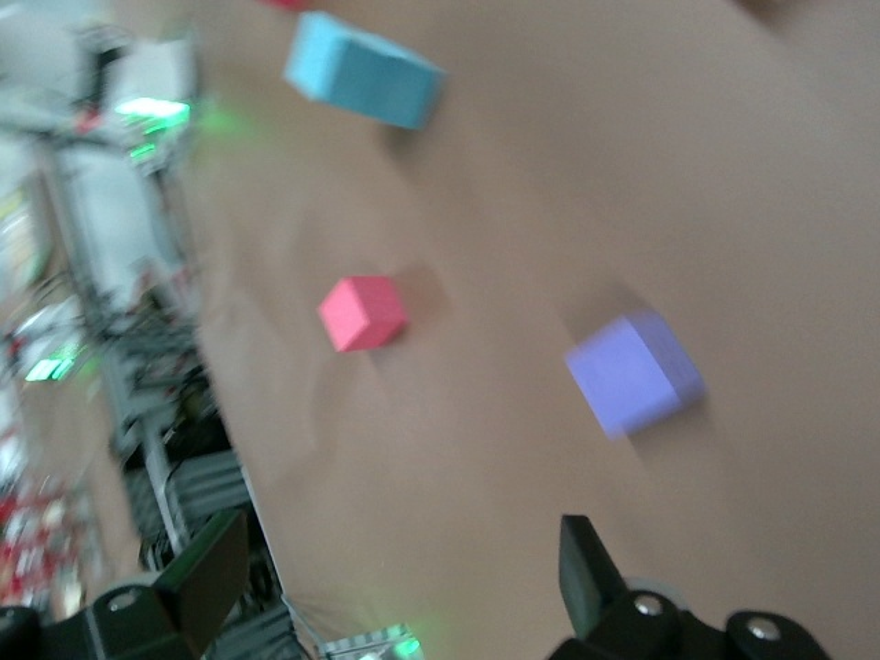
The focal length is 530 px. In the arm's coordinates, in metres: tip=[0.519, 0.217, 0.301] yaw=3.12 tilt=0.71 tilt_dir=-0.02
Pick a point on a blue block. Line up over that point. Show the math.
Blue block: at (637, 377)
Where the gripper would land: (668, 386)
Gap right in the picture ~ -0.021 m
Gap up in the picture ~ 0.004 m
Picture right, in the arm's axes = (cos(yaw), sin(yaw)) = (cos(3.12), sin(3.12)) = (-1.000, 0.022)
Picture up, in the arm's axes = (-sin(yaw), cos(yaw)) = (-0.022, -1.000)
Move = gap right * picture right + gap up * picture up = -0.021 * (-1.000, 0.022) + 0.004 * (-0.022, -1.000) = (0.021, -0.004) m
New position = tip + move = (0.519, 0.217) + (0.021, -0.004) = (0.540, 0.213) m
Distance to move = sqrt(0.021**2 + (-0.004)**2) = 0.021 m
Lined up to begin with (within 0.02 m)? 0.021 >= 0.02, so no
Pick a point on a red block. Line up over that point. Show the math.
Red block: at (362, 312)
Where the gripper would land: (668, 386)
Gap right in the picture ~ -0.306 m
Gap up in the picture ~ 0.034 m
Picture right, in the arm's axes = (cos(yaw), sin(yaw)) = (cos(3.12), sin(3.12)) = (-1.000, 0.022)
Picture up, in the arm's axes = (-sin(yaw), cos(yaw)) = (-0.022, -1.000)
Move = gap right * picture right + gap up * picture up = -0.306 * (-1.000, 0.022) + 0.034 * (-0.022, -1.000) = (0.305, -0.041) m
New position = tip + move = (0.519, 0.217) + (0.305, -0.041) = (0.824, 0.176) m
Distance to move = sqrt(0.305**2 + (-0.041)**2) = 0.308 m
Lined up to begin with (within 0.02 m)? 0.308 >= 0.02, so no
